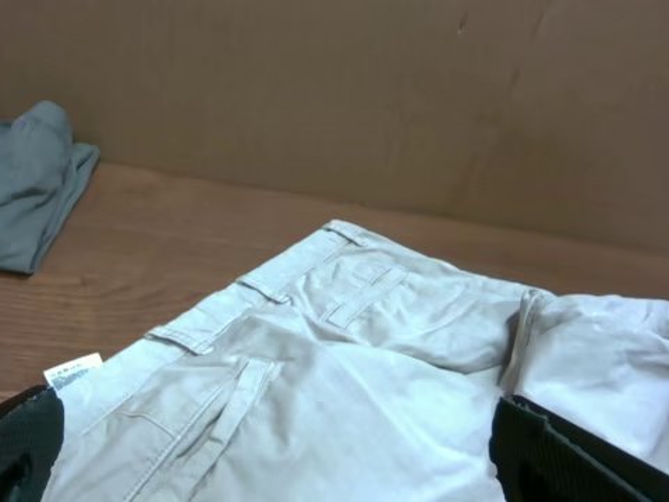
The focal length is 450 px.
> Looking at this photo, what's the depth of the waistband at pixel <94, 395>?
around 28.6 centimeters
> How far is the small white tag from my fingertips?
around 24.8 centimeters
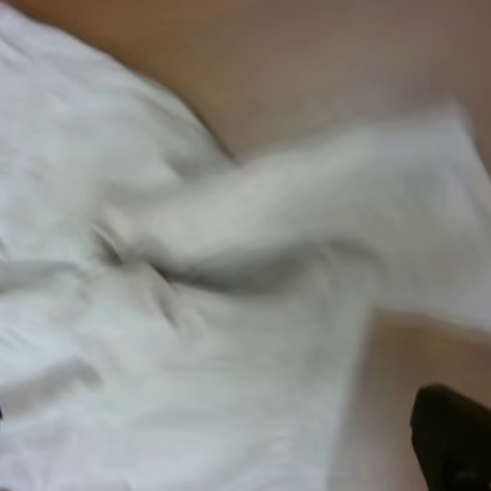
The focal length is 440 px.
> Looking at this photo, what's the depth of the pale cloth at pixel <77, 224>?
around 40.5 centimeters
